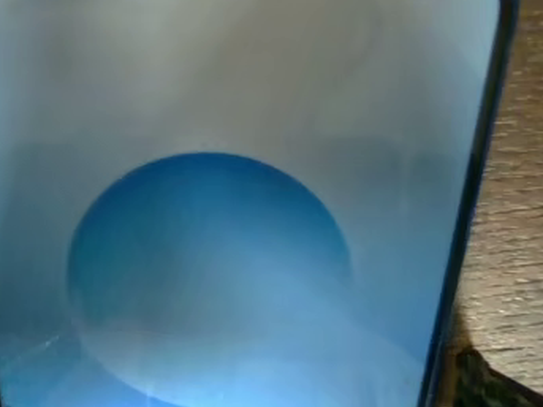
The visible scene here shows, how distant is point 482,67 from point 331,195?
0.028 metres

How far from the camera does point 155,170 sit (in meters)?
0.076

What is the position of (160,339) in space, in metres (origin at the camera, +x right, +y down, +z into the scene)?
(-0.019, 0.023, 0.086)

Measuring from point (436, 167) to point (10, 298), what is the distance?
0.072 metres

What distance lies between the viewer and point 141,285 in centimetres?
8.2

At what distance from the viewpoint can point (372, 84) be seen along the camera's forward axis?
76 mm

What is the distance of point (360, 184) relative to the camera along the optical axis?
0.081 m

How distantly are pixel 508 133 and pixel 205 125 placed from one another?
1.89 inches

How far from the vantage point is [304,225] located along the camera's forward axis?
82mm

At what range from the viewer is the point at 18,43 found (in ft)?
0.227

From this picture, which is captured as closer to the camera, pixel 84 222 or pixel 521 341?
pixel 84 222

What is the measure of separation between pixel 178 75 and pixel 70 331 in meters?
0.047

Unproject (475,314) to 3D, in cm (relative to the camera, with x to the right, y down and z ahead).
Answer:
(3.7, 2.0, 9.6)

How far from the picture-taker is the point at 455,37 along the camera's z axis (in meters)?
0.075

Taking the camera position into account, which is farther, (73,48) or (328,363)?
(328,363)

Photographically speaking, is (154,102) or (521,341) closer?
(154,102)

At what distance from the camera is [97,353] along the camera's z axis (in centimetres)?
8.6

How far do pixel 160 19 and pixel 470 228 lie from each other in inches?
2.34

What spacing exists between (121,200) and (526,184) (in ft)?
0.215

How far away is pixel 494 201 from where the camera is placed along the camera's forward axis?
89 mm

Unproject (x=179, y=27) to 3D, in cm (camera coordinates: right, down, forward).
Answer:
(-1.3, -2.4, 7.0)
